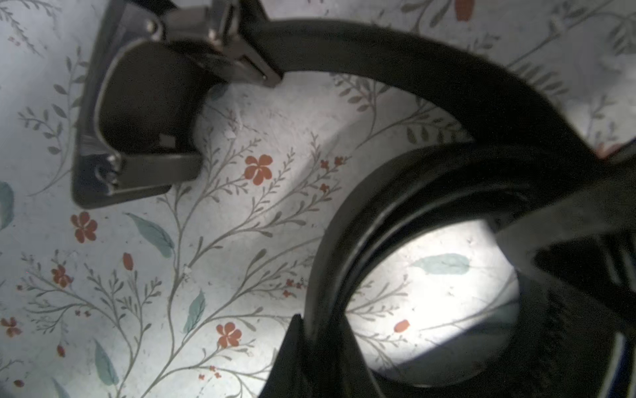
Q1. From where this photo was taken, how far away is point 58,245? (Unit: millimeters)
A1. 125 mm

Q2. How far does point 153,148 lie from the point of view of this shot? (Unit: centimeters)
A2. 8.9 cm

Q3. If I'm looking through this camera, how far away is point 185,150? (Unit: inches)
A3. 3.9 in

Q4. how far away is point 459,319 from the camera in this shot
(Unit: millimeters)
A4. 106 mm

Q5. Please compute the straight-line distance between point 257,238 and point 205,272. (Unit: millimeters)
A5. 35 mm

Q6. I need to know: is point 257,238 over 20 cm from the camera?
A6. no

